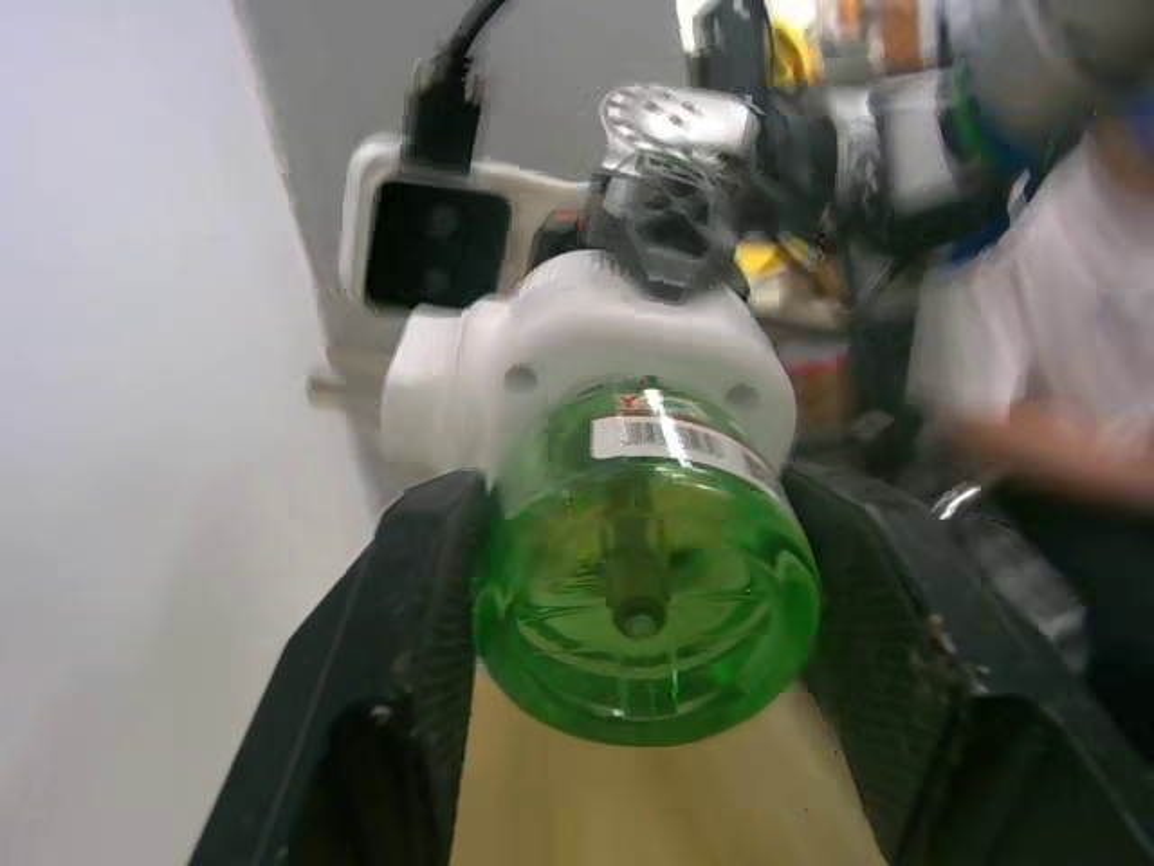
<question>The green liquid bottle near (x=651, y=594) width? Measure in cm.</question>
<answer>Approximately 3.9 centimeters.</answer>
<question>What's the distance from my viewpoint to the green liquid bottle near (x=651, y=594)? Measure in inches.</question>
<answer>3.5 inches from the camera.</answer>
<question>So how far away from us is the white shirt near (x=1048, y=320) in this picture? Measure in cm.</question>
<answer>That's 90.6 centimeters.</answer>
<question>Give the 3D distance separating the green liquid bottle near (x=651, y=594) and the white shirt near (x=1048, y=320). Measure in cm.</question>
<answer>103.2 centimeters</answer>
